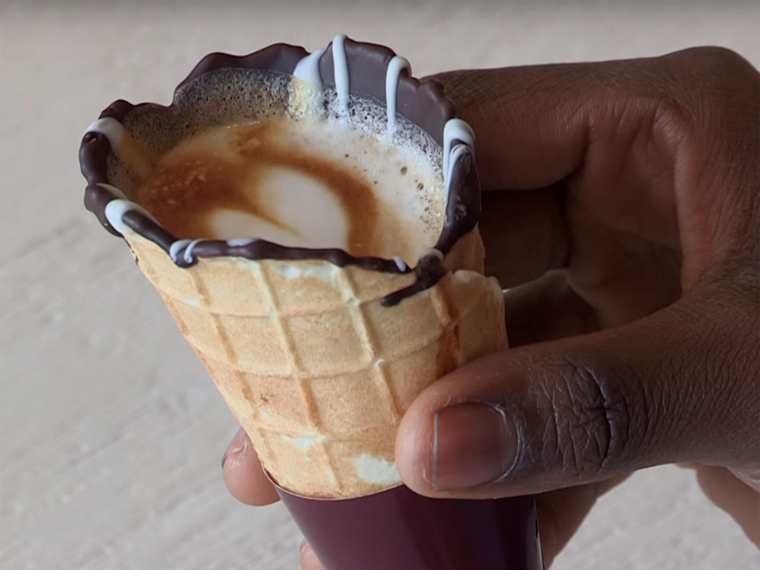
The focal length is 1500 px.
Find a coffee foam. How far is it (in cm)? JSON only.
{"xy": [303, 139], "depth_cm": 26.7}
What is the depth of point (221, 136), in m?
0.268
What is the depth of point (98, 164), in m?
0.242
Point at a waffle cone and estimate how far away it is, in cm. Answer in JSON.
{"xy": [327, 354], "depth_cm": 23.7}
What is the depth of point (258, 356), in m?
0.240
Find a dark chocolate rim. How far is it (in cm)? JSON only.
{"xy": [362, 81], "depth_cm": 25.8}
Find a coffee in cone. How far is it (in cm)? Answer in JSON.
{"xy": [308, 245], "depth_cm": 24.8}
